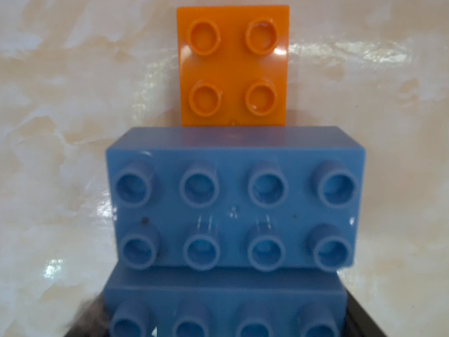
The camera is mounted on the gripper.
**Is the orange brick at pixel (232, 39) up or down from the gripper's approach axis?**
Up.

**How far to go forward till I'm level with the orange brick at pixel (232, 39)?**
24 millimeters forward.

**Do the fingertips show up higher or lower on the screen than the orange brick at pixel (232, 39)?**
Lower.

